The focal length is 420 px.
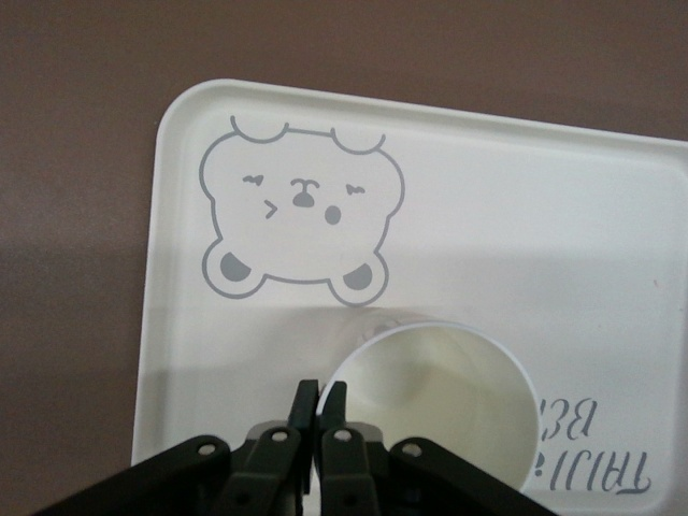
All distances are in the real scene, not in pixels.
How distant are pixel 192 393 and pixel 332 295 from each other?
85mm

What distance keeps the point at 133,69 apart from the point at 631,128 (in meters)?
0.272

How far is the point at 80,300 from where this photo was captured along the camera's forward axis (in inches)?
7.92

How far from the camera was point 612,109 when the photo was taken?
0.775 feet

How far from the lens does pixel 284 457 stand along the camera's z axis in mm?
108

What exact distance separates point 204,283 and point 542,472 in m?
0.211

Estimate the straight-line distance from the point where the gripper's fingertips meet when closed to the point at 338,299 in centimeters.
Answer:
6.7

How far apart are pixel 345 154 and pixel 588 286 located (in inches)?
6.08

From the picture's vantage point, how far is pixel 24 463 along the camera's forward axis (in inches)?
7.83

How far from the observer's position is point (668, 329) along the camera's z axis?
240 mm

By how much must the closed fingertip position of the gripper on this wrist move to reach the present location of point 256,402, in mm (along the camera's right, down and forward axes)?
(-36, 9, 46)

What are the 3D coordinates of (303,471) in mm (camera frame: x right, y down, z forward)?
(-13, 63, 126)

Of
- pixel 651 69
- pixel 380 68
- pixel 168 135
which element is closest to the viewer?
pixel 168 135

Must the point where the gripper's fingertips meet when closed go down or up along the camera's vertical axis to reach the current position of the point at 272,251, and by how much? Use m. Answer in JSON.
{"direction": "up", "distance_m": 0.068}

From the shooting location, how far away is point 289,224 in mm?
212

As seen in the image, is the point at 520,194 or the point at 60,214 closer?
the point at 60,214

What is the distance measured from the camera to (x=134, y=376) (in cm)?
20.5

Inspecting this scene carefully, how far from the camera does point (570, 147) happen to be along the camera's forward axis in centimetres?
22.9

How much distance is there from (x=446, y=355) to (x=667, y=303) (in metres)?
0.139

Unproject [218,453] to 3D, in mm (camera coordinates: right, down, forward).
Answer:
(-34, 50, 109)

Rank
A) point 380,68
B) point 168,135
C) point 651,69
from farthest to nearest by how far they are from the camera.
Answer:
point 651,69
point 380,68
point 168,135

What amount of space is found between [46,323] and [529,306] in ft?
0.811

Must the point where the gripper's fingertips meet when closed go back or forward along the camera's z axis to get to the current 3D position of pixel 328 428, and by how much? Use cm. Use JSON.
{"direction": "back", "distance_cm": 3.7}

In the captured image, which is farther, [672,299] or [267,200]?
[672,299]

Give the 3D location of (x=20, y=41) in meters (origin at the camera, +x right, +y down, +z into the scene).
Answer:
(-0.155, -0.105, 0.196)

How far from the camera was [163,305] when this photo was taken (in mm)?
202
